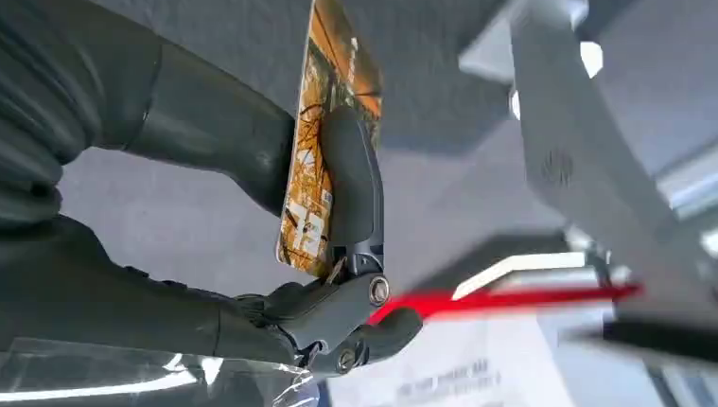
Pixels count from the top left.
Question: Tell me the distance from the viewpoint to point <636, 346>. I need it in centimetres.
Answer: ~83.7 centimetres

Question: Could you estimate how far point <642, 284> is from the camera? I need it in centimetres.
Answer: ~91.8 centimetres

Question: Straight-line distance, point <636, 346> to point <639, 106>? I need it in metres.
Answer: ~1.496 metres

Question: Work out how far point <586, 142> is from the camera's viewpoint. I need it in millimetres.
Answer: ~1034 millimetres

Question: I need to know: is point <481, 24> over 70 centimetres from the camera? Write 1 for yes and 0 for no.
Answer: 1

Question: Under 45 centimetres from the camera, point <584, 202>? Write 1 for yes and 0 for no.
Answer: 0

